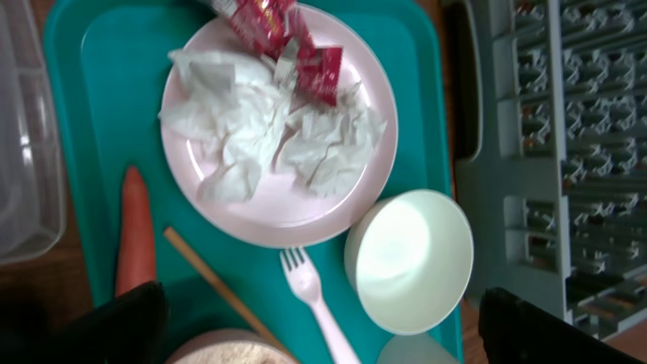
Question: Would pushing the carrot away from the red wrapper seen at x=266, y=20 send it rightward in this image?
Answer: No

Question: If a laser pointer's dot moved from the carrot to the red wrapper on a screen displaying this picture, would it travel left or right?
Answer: Right

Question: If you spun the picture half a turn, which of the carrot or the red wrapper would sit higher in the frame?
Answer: The carrot

